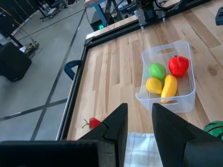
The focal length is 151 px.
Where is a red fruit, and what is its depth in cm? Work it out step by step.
Pixel: (178, 66)
Opposite edges: (178, 56), (178, 77)
Apparent span = 77 - 56 = 21 px
True span ~ 5.6 cm
Distance = focal length * true span / apparent span = 151 * 5.6 / 21 = 40.3 cm
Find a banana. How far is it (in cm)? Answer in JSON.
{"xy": [169, 87], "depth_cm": 39.3}
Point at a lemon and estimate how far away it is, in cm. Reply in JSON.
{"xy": [154, 85], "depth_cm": 40.9}
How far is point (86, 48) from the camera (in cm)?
80.1
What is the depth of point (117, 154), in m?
0.062
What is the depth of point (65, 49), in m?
3.200
